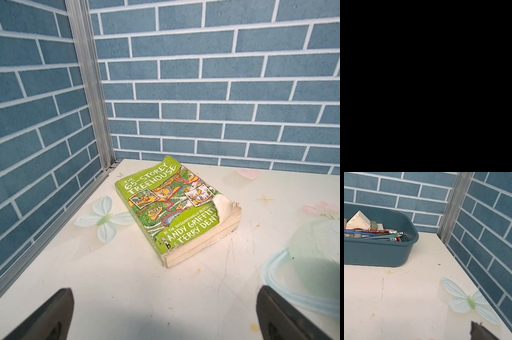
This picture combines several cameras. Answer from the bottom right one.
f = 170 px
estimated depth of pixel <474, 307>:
359 millimetres
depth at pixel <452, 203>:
537 millimetres
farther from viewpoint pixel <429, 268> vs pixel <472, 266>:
pixel <472, 266>
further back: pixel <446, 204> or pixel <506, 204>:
pixel <446, 204>
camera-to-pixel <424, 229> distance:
578 millimetres
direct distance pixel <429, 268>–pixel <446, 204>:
234 millimetres
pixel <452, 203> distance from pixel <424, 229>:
116 millimetres
